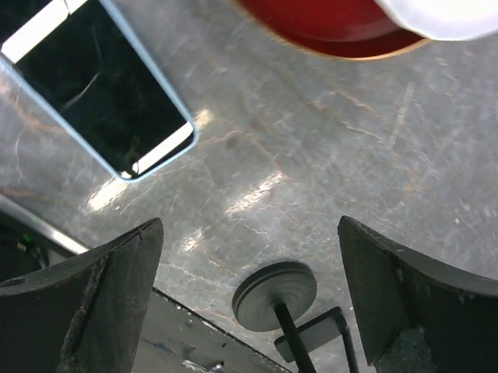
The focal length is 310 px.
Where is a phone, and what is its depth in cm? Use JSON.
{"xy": [76, 56], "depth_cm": 18.9}
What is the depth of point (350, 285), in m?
0.132
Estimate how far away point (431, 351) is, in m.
0.073
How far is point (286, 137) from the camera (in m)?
0.279
